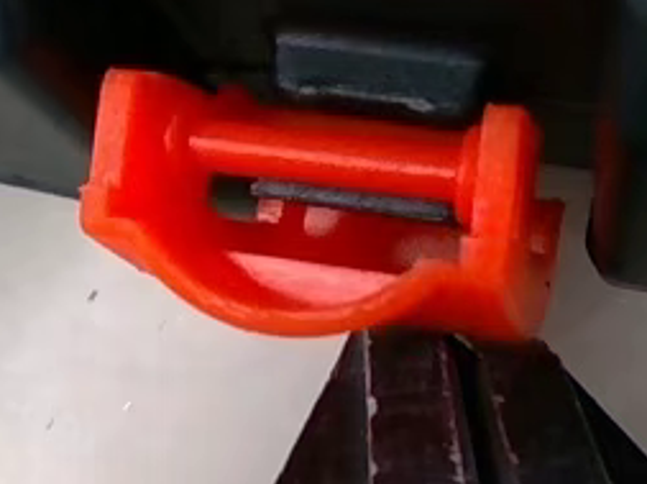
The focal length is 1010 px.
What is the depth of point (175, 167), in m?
0.070
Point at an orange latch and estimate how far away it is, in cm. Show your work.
Pixel: (377, 224)
Opposite edges: (310, 334), (330, 115)
Span in the image = √((330 − 310)² + (334 − 115)²) = 220 px
Real span ≈ 1.6 cm
Distance from the camera = focal length × real span ÷ span in the image = 1010 × 1.6 ÷ 220 = 7.3 cm
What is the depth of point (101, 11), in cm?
6.7
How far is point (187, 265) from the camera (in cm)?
7.0
